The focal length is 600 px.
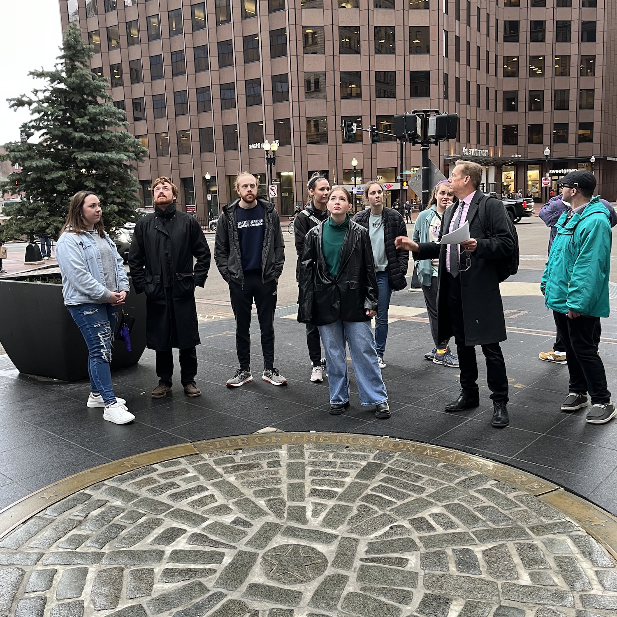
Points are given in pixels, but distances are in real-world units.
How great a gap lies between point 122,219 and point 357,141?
44.0 m

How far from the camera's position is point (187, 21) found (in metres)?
53.5

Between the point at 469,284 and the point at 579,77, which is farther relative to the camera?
the point at 579,77

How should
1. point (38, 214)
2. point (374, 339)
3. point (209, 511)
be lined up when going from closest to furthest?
point (209, 511) < point (374, 339) < point (38, 214)

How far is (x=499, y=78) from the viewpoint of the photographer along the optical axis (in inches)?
2510

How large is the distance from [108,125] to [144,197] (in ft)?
159

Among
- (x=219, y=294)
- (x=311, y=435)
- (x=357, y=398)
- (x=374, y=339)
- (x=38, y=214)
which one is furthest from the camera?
(x=219, y=294)

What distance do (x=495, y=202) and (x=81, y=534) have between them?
3.88 metres

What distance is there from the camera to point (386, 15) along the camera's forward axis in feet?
167

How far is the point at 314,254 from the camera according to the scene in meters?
5.46

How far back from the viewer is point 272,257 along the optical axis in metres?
6.20

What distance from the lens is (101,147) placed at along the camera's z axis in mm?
10266

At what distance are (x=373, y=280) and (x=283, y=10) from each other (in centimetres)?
5129

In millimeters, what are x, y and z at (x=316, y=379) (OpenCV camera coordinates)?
(81, 749, 6359)

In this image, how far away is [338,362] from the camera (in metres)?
5.44

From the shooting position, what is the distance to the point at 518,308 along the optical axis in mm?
10039

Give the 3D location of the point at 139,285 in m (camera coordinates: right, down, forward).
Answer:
(-1.69, -0.23, 5.98)

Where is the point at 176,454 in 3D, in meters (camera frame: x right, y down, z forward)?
(-1.00, 1.11, 4.55)

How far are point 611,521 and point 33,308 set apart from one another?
575 cm

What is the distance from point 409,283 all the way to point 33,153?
836cm

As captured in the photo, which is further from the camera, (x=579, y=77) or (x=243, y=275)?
(x=579, y=77)

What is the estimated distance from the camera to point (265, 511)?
3.61 meters

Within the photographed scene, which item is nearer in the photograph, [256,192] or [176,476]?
[176,476]
